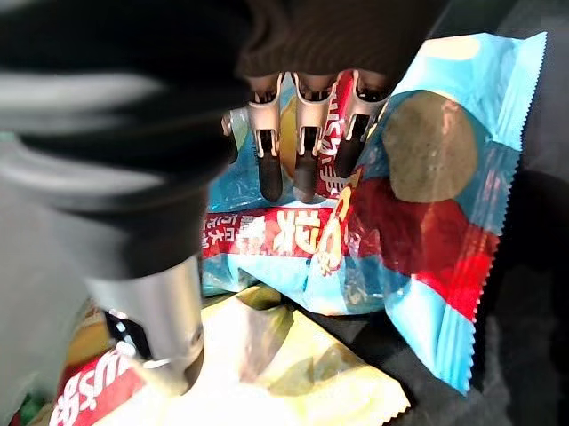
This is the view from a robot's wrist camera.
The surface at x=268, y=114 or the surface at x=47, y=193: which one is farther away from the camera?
surface at x=268, y=114
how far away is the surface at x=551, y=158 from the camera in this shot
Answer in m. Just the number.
0.117
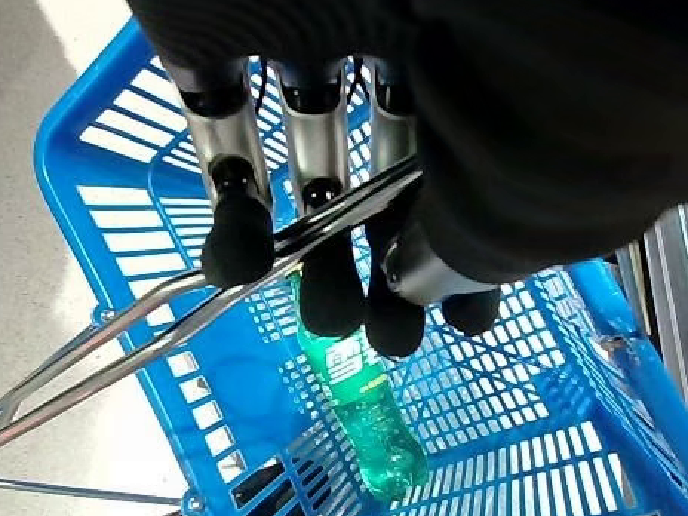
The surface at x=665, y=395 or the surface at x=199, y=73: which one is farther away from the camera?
surface at x=665, y=395
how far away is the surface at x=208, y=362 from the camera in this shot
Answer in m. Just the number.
0.342
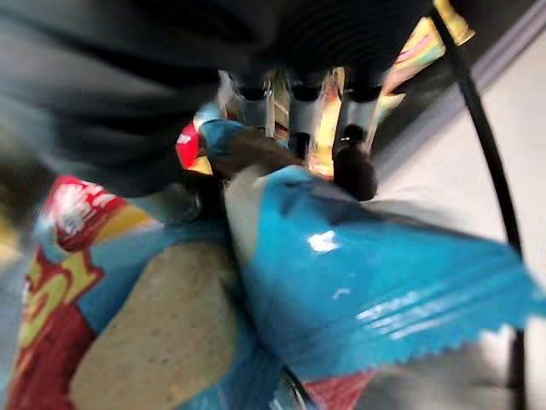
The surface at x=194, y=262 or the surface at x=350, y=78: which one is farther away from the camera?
surface at x=350, y=78
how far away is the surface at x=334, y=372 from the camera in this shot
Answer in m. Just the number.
0.066
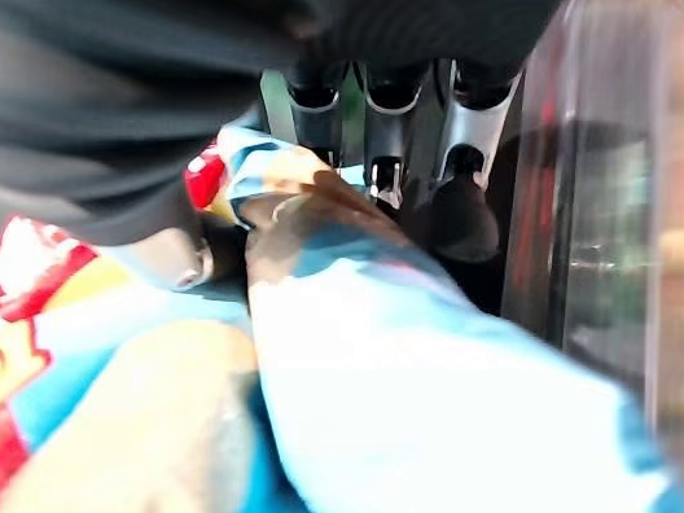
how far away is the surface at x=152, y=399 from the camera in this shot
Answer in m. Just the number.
0.096
